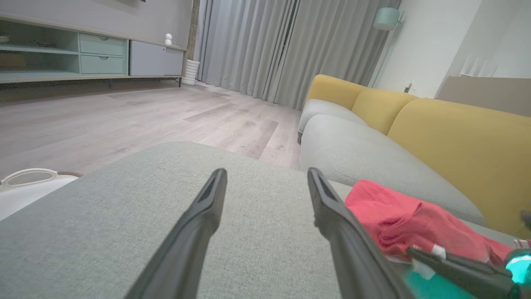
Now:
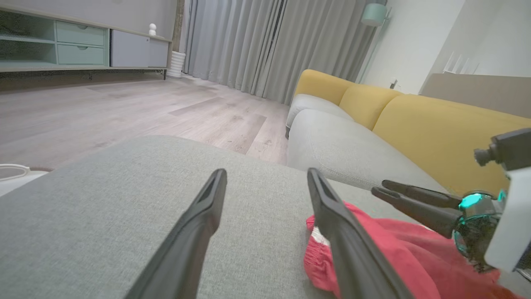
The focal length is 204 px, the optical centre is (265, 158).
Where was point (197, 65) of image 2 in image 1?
[210, 72]
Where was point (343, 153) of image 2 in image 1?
[358, 158]
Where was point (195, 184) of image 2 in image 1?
hidden
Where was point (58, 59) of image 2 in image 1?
[81, 69]
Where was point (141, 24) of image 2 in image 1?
[158, 34]
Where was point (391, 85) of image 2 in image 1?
[406, 89]
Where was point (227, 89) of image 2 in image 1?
[239, 96]
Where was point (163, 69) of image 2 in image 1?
[178, 76]
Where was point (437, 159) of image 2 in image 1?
[455, 165]
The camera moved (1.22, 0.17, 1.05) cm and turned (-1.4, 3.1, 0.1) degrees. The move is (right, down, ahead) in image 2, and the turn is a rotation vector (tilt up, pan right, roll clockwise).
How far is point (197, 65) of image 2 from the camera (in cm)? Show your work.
Same point in image 1: (210, 72)
Lens distortion: small
With the camera's turn undone = (210, 72) rotated by (1.4, -3.1, -0.1) degrees = (197, 65)
Shift in x = 197 - 197 = 0 px, too small to triangulate
Depth by eye: about 349.9 cm
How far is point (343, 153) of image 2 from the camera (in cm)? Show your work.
Same point in image 1: (358, 158)
Lens distortion: small
With the camera's turn undone = (358, 158) rotated by (1.4, -3.1, -0.1) degrees = (345, 153)
Shift in x = 345 - 343 = 2 px, too small to triangulate
Depth by eye: about 72.4 cm
